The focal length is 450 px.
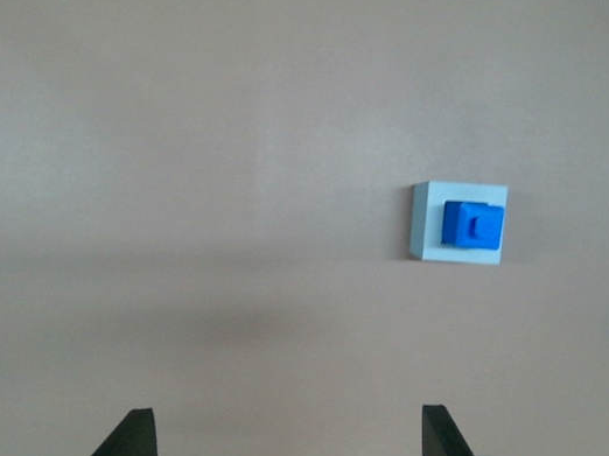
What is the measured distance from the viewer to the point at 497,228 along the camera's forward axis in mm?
485

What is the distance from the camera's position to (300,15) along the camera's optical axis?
0.581 meters

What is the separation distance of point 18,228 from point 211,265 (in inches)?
10.37

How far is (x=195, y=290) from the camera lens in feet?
1.986

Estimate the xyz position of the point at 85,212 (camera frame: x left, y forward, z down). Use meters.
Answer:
(0.289, 0.605, -0.020)

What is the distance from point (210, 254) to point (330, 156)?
205 mm

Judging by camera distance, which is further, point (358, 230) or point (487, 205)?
point (358, 230)

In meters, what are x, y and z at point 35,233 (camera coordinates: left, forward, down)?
(0.358, 0.609, 0.008)

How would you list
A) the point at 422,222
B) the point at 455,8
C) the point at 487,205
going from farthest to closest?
the point at 455,8 > the point at 422,222 > the point at 487,205

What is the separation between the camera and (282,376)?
60.7 centimetres

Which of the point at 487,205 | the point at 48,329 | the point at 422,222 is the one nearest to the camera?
the point at 487,205

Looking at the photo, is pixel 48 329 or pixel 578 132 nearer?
pixel 578 132

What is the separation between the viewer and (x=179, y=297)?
1.991 feet

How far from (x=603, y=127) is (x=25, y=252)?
78.2 centimetres

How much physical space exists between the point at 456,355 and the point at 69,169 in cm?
57.3

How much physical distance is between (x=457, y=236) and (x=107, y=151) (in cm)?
45.3

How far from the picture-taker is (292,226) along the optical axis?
0.596 meters

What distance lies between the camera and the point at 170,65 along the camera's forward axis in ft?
1.936

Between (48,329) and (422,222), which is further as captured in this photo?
(48,329)

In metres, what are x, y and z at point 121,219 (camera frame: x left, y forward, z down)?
(0.241, 0.604, -0.010)

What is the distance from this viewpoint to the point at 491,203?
51.1 cm

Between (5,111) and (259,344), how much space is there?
0.451 m

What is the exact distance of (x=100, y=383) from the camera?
617 millimetres
